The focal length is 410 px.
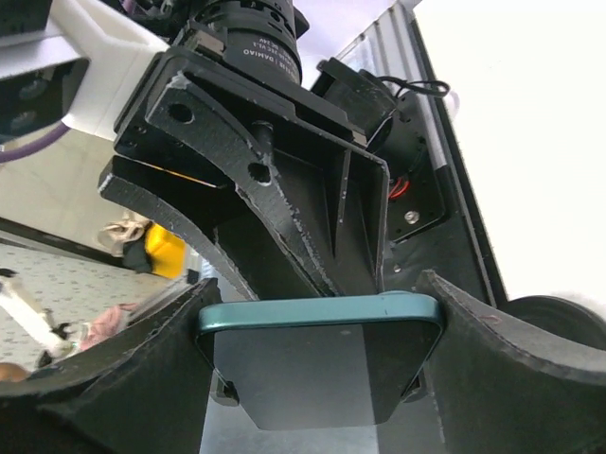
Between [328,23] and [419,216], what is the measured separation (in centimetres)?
43.1

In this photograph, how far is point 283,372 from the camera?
13.1 centimetres

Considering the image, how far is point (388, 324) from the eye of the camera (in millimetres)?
109

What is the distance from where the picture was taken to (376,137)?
17.49 inches

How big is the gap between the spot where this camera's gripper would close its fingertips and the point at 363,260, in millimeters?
35

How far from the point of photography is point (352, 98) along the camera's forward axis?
0.392 metres

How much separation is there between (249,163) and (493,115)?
1.123 ft

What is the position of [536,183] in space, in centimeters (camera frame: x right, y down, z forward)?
(20.2, -3.7, 34.2)

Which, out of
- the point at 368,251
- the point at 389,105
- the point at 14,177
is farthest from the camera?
the point at 14,177

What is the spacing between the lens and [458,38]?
49.4 cm

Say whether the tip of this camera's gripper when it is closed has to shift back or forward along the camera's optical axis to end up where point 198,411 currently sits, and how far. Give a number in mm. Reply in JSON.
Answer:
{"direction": "back", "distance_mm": 30}

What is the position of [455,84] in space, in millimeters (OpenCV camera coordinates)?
(178, -165, 465)

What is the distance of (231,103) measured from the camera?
0.489 feet

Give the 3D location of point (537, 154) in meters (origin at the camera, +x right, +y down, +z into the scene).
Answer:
(0.208, -0.064, 0.351)

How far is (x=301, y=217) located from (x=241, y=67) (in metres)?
0.061

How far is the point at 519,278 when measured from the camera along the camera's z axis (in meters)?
0.320

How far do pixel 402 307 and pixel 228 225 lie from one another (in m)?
0.103

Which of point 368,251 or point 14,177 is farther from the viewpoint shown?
point 14,177

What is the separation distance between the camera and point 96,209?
2.496 m

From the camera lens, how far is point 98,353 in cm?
8.6

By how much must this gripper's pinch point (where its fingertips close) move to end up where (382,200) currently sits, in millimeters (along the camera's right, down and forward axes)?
(30, -31, 37)

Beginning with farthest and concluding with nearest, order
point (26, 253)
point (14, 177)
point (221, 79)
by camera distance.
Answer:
point (14, 177) → point (26, 253) → point (221, 79)

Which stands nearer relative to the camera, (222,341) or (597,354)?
(597,354)

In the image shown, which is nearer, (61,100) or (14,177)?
(61,100)

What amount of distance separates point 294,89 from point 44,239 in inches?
98.11

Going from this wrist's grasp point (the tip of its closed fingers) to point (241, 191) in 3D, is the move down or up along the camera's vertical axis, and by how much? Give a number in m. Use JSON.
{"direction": "up", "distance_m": 0.033}

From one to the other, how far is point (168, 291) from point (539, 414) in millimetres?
803
